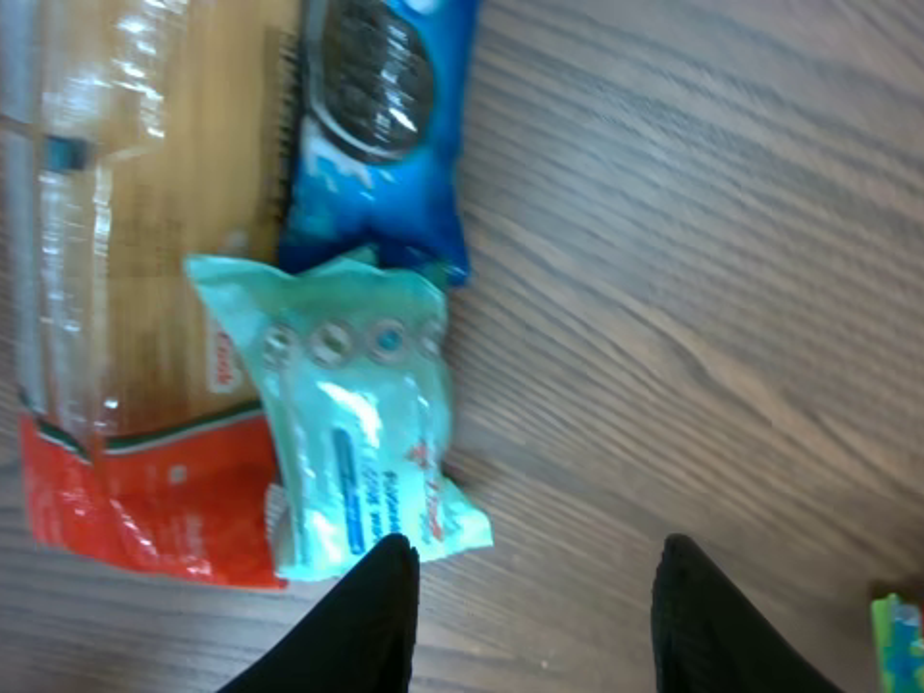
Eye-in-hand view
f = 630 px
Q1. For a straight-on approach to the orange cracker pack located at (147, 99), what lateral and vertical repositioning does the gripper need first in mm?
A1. Left by 94 mm and up by 60 mm

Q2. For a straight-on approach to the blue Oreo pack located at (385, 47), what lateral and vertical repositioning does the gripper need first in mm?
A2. Left by 38 mm and up by 71 mm

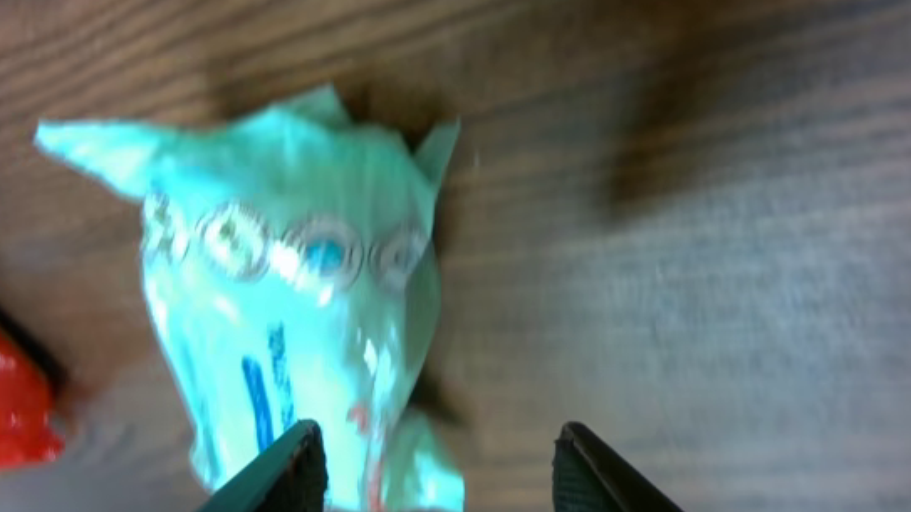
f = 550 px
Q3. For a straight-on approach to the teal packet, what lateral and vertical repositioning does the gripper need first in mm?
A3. Left by 25 mm and up by 23 mm

